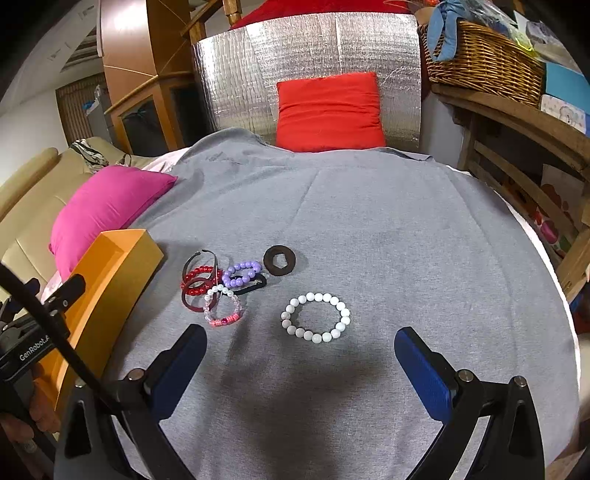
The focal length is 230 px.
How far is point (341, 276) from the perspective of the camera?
0.892 ft

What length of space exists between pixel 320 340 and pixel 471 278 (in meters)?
0.218

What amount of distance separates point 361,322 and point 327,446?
130mm

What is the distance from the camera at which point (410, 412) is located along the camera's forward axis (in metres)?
0.148

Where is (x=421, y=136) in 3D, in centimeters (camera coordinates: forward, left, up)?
(80.9, -56.2, 56.3)

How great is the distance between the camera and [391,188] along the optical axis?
419mm

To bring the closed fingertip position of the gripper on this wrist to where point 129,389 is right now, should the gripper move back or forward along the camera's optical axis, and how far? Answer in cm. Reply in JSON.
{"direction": "back", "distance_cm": 7.8}

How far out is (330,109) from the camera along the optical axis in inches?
27.40

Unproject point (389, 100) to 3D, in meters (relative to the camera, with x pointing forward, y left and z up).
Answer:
(0.713, -0.378, 0.657)

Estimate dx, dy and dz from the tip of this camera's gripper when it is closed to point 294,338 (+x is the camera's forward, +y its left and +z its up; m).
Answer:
(0.092, 0.006, -0.044)

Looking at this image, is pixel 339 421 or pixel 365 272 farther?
pixel 365 272

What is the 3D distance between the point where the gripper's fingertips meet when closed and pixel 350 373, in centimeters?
10.1

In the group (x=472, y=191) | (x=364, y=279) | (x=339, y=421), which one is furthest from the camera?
(x=472, y=191)

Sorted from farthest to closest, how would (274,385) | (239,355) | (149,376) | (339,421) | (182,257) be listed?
(182,257), (239,355), (274,385), (339,421), (149,376)

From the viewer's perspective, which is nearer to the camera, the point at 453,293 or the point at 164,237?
the point at 453,293

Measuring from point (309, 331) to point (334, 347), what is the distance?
0.030 m

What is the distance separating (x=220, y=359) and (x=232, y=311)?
0.203 feet

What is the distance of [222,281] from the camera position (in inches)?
11.56

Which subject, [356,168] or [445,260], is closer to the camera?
[445,260]

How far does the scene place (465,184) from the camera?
407 mm

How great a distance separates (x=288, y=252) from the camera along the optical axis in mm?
301

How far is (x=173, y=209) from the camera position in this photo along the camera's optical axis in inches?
18.93

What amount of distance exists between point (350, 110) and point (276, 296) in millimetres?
749

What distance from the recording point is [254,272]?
0.876ft

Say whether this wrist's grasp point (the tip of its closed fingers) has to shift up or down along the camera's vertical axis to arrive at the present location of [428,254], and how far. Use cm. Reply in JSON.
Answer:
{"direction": "up", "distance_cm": 4.3}

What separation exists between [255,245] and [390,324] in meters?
0.218

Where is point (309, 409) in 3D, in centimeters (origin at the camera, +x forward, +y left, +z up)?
(16.7, -1.0, -13.1)
